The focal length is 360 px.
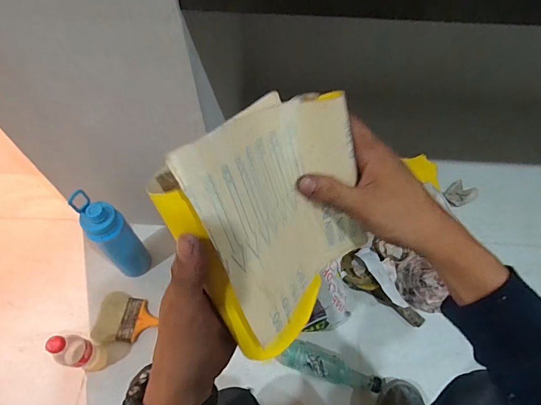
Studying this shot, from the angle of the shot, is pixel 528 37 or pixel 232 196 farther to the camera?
pixel 528 37

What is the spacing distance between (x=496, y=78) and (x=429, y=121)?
0.273m

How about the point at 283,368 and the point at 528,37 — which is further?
the point at 528,37

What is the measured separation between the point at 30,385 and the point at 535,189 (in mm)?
1385

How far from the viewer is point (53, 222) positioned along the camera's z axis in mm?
992

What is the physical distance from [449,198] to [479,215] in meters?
0.125

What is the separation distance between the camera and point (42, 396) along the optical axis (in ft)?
2.488

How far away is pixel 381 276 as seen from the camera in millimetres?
835

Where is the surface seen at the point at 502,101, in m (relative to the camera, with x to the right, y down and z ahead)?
(0.777, -0.338, 1.196)

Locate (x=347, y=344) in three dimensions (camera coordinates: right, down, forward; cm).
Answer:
(17.6, 32.6, 81.6)

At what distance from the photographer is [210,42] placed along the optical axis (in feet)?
3.004

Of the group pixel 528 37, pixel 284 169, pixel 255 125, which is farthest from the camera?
pixel 528 37

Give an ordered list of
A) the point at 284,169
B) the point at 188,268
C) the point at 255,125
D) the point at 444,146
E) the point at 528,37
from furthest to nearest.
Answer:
the point at 444,146 > the point at 528,37 > the point at 284,169 > the point at 255,125 > the point at 188,268

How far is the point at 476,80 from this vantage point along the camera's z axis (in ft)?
3.935

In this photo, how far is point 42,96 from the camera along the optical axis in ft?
1.946

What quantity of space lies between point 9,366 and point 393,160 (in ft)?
3.054

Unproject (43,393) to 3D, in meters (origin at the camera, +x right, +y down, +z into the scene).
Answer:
(-0.484, 0.407, 0.760)

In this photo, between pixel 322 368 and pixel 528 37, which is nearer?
pixel 322 368

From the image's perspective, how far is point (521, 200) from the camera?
102.1cm

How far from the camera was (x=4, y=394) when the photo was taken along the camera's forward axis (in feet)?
2.536

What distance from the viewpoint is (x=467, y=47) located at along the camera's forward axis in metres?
1.156

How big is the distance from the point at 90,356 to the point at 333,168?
2.243 feet
